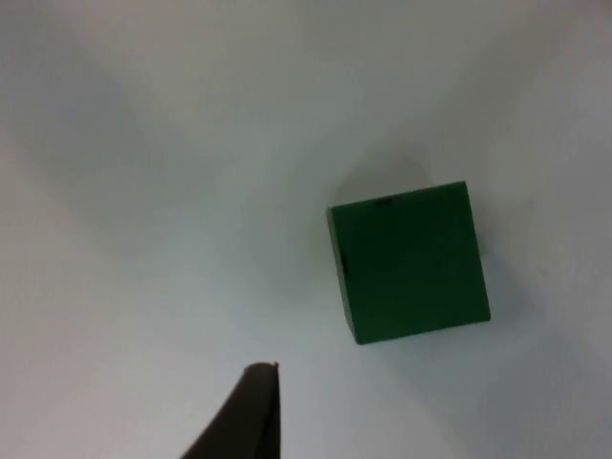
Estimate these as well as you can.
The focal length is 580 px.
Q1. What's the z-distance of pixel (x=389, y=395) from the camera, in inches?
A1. About 10.1in.

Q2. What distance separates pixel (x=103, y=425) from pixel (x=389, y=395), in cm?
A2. About 12.5cm.

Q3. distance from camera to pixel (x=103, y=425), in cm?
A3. About 25.5cm.

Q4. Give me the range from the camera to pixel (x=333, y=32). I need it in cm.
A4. About 25.0cm.

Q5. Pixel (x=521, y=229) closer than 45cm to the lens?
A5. Yep.

